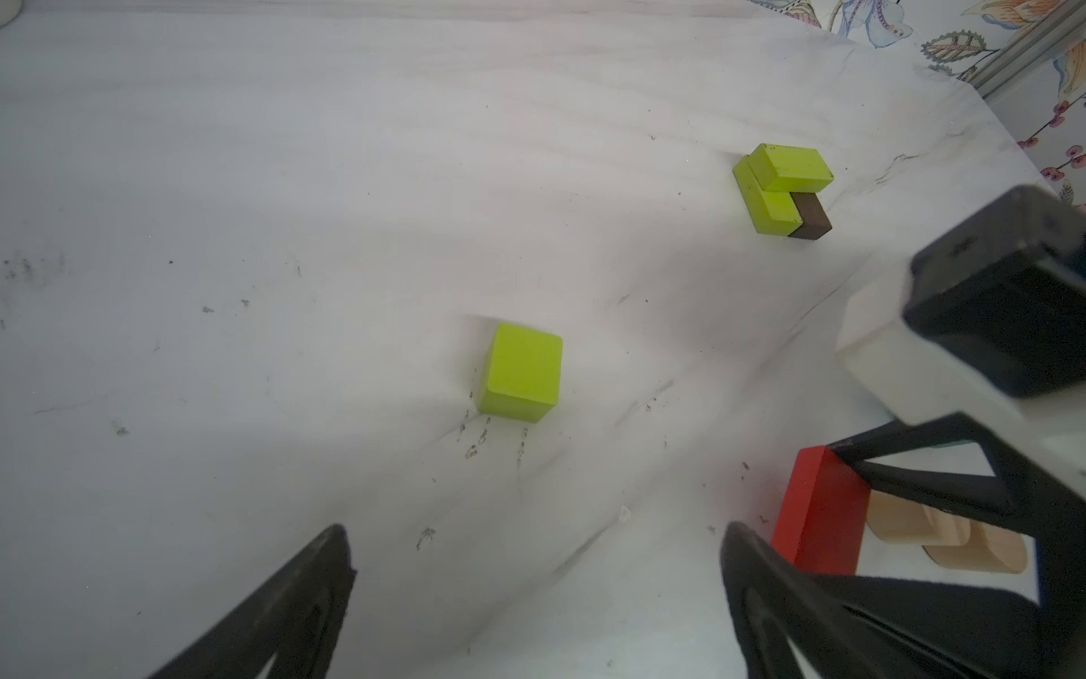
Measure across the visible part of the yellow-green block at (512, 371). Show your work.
Real size: about 3.1 cm
Opposite edges: (486, 366), (559, 381)
Size in pixels = sqrt((559 - 486)^2 + (381 - 366)^2) = 75 px
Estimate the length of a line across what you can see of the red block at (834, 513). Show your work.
Real size: about 3.6 cm
Opposite edges: (783, 501), (864, 520)
Size in pixels = sqrt((864 - 783)^2 + (520 - 501)^2) = 83 px
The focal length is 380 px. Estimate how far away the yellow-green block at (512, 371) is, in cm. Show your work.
Distance = focal length * real size / size in pixels = 380 * 3.1 / 75 = 15.7 cm
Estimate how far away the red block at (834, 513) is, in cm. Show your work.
Distance = focal length * real size / size in pixels = 380 * 3.6 / 83 = 16.5 cm
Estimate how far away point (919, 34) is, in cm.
57.3
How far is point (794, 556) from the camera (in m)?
0.157
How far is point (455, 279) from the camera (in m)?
0.200
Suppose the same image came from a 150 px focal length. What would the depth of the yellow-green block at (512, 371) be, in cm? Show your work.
Distance = focal length * real size / size in pixels = 150 * 3.1 / 75 = 6.2 cm
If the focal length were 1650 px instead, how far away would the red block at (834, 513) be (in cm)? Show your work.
Distance = focal length * real size / size in pixels = 1650 * 3.6 / 83 = 71.6 cm
